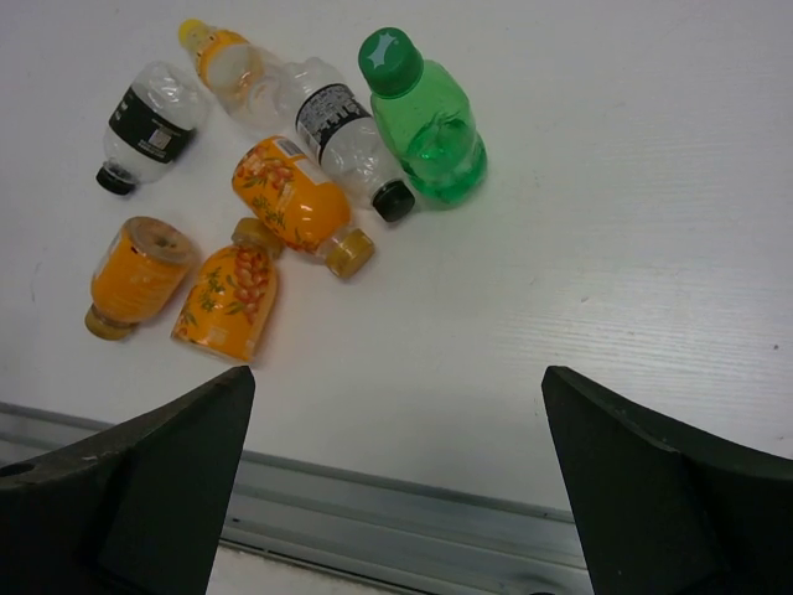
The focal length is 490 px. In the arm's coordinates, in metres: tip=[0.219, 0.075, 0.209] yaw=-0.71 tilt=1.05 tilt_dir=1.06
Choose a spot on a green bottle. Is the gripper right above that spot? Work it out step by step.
Green bottle: pixel (428, 124)
Spot straight below the gripper: (501, 383)
Gap right in the image ≈ -0.018 m
Gap up in the image ≈ 0.148 m
Image right, in the arm's axes = (cos(yaw), sin(yaw)) = (cos(-0.71), sin(-0.71)) = (0.758, -0.652)
Image up, in the arm's axes = (-sin(yaw), cos(yaw)) = (0.652, 0.758)
Move = gap right · image right + gap up · image up = -0.018 · (0.758, -0.652) + 0.148 · (0.652, 0.758) = (0.083, 0.124) m
New position = tip + move = (0.219, 0.075) + (0.083, 0.124) = (0.302, 0.199) m
Length of the move = √(0.083² + 0.124²) = 0.149 m
Lined up (within 0.02 m)? 0.149 ≥ 0.02, so no
